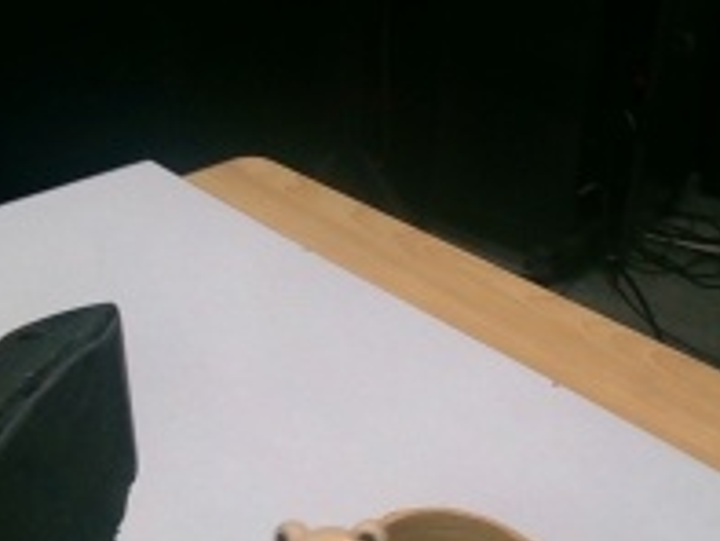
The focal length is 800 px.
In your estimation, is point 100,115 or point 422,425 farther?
point 100,115

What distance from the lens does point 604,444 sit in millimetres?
372

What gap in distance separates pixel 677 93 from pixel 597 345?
1364 mm

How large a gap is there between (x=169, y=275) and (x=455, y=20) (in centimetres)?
121.4

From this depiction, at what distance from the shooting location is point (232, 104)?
4.437ft

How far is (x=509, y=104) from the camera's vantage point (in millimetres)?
1641

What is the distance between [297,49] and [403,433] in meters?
1.160

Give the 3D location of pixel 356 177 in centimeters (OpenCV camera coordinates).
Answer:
(-0.5, -19.1, 164.4)

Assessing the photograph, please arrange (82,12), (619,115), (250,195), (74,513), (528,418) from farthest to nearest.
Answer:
(619,115) > (82,12) > (250,195) > (528,418) > (74,513)

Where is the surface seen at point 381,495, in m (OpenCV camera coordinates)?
(0.010, 0.099, 0.348)

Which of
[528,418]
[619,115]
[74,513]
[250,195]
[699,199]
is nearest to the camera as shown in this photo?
[74,513]

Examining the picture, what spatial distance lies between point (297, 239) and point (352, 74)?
102.8 cm

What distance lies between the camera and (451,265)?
0.559 meters

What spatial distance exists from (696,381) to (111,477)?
1.381 feet

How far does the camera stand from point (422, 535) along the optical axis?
23.9cm

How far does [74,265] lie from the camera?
1.720 feet

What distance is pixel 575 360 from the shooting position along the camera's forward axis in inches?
18.13

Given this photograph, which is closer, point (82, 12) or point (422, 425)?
point (422, 425)

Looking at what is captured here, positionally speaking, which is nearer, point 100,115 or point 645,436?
point 645,436

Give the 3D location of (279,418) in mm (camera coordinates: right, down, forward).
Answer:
(-39, 73, 393)

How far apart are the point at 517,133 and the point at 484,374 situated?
1319 mm

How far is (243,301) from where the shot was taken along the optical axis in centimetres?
48.3

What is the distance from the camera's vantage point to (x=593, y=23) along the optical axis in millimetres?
1488
